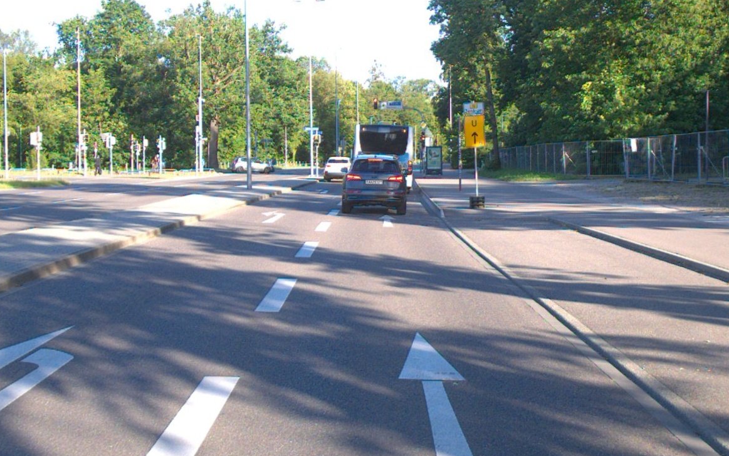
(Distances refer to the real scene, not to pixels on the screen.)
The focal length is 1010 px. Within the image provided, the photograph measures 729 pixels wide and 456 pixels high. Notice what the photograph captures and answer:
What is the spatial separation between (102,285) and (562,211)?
17.4 meters

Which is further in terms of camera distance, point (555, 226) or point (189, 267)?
point (555, 226)

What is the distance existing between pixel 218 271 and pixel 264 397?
24.5 feet

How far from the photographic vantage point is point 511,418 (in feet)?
20.9

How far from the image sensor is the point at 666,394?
693 cm

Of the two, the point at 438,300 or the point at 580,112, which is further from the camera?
the point at 580,112

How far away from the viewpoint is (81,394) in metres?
6.83

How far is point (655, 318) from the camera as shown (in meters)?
9.95

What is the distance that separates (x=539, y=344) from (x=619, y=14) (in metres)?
58.3

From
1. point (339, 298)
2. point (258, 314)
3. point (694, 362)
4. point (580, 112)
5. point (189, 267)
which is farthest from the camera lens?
point (580, 112)

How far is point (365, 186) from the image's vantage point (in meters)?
28.4

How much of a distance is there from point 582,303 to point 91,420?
645 centimetres

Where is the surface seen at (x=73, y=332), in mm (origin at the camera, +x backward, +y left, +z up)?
(-9232, 2624, -890)

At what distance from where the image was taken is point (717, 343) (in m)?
8.53

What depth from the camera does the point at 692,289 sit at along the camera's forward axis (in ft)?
38.5

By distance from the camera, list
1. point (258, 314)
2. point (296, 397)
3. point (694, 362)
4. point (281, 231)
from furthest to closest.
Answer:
point (281, 231) > point (258, 314) > point (694, 362) > point (296, 397)

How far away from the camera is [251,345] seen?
339 inches

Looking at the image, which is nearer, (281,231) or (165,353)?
(165,353)

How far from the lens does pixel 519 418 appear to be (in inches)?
252

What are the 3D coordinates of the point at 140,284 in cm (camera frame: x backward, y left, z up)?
(-1257, 276, -66)

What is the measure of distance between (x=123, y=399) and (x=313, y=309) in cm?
426

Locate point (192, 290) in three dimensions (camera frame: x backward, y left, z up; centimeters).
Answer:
(-1210, 203, -69)

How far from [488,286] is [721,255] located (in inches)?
148
